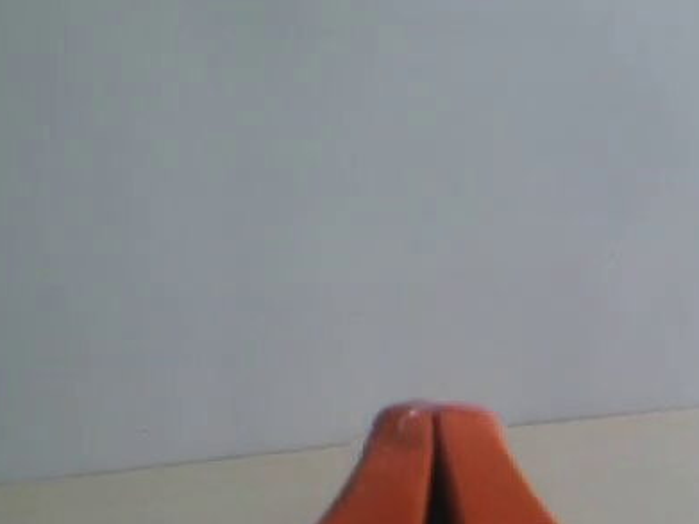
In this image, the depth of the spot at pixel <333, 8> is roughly 64.1 cm.
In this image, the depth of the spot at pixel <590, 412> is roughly 81.0 cm.
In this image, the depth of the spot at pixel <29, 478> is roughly 72.9 cm.
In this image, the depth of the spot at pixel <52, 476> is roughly 73.2 cm.
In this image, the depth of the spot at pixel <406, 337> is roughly 74.6 cm.
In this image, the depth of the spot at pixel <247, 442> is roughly 75.3 cm.
